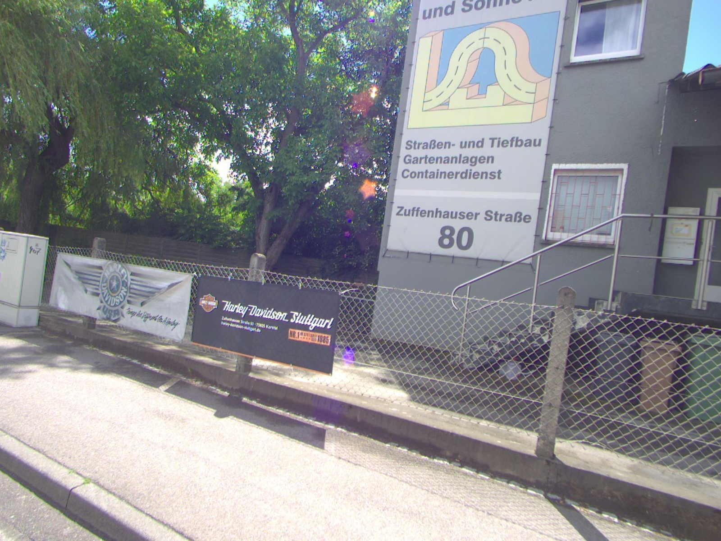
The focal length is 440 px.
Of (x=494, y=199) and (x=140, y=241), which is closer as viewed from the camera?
(x=494, y=199)

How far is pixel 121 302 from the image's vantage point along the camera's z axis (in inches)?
230

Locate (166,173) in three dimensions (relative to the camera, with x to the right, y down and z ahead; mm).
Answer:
(-9769, -4658, 22021)

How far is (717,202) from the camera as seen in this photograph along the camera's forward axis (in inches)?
308

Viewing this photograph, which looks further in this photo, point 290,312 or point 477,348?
point 477,348

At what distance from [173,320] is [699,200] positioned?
28.5 feet

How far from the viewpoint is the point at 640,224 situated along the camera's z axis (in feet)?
25.7

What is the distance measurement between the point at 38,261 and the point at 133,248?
13203 mm

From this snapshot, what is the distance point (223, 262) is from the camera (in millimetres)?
18012

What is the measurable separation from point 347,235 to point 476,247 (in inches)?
356

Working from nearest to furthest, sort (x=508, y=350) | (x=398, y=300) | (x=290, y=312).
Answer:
(x=290, y=312) < (x=508, y=350) < (x=398, y=300)

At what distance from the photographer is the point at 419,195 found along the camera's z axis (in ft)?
31.8

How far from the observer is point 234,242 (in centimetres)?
1762

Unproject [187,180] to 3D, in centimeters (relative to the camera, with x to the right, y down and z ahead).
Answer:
(-874, -434, 2212)

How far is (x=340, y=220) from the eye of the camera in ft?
58.6

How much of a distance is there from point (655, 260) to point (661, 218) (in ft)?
2.21

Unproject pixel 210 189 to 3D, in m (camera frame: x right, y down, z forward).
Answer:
(-7.78, -4.01, 22.77)

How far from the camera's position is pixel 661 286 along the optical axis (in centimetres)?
804

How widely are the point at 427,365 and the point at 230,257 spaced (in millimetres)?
12674

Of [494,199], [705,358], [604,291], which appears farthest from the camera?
[494,199]

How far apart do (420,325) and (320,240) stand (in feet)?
38.3

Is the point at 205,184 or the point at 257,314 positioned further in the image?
the point at 205,184

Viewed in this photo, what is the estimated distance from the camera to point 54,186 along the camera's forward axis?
19.2 m
